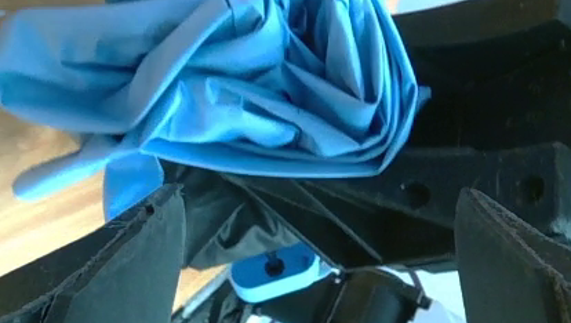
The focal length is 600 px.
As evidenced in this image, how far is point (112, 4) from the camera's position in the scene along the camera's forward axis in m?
0.139

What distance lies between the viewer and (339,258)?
0.704 ft

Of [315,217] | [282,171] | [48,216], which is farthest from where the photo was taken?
[48,216]

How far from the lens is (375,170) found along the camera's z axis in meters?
0.159

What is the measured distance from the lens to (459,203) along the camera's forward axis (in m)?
0.139

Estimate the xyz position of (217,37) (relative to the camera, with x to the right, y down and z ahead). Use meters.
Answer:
(-0.016, -0.028, 0.137)

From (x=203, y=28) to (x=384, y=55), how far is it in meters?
0.043

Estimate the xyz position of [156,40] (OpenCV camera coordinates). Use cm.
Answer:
(-2.9, -2.8, 13.8)

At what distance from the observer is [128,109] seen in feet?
0.466

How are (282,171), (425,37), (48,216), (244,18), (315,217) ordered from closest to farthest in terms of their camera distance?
(244,18), (282,171), (425,37), (315,217), (48,216)

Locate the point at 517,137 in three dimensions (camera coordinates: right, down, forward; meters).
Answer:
(0.069, -0.007, 0.172)

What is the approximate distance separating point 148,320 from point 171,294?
0.018 m

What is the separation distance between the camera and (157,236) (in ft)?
0.411

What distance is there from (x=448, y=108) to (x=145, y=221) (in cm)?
11.8

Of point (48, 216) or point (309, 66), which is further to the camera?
point (48, 216)

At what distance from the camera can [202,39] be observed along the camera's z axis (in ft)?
0.436

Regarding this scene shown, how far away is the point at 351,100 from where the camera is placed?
143 mm

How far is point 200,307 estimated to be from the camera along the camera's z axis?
17.77 inches

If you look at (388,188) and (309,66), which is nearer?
(309,66)

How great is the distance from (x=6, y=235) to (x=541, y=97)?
191mm

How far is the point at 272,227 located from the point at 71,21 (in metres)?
0.105

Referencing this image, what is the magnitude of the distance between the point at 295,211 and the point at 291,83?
7.1 centimetres

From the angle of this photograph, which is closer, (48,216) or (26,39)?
(26,39)
